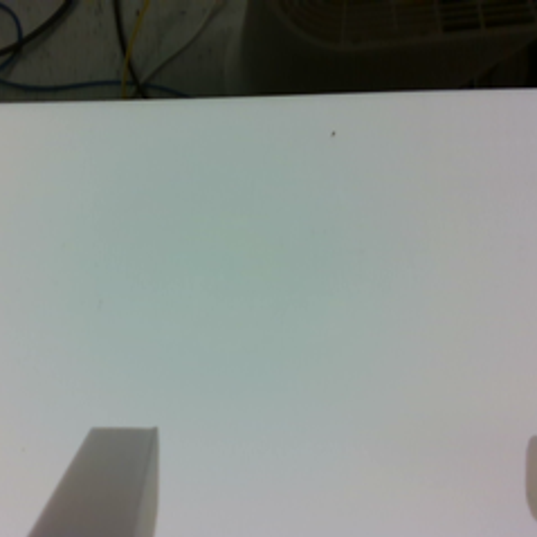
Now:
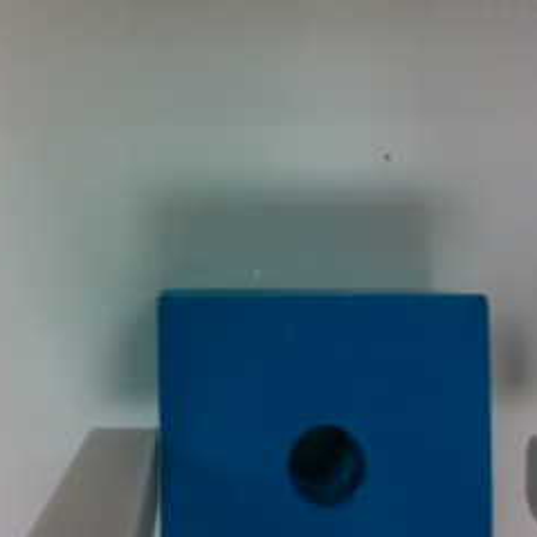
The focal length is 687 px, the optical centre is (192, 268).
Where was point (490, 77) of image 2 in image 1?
[386, 510]
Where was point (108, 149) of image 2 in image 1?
out of view
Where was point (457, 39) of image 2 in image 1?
[366, 490]
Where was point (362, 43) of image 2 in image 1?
[314, 494]
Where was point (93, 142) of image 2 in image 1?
out of view
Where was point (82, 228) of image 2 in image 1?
out of view
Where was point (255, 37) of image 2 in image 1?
[254, 492]
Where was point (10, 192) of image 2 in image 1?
out of view
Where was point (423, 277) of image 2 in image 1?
out of view
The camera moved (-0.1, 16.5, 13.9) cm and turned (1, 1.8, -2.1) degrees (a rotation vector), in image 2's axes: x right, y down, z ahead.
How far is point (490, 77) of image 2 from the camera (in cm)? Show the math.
In image 1: (386, 510)
Lens distortion: small
Corrected for the turn = (386, 510) rotated by (-1, -1.8, 2.1) degrees = (355, 528)
Parallax in y = 528 − 77 = 451 px
Pixels from centre = 528 − 268 = 260 px
Depth = (focal length × move down − pixels from centre × move ahead) ÷ parallax = (687 × 16.5 − 260 × 13.9) ÷ 451 = (11335.5 − 3614) ÷ 451 = 7721.5 ÷ 451 = 17.1 cm
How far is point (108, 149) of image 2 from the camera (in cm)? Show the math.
In image 1: out of view, so can't triangulate
Estimated depth ≈ 17.0 cm
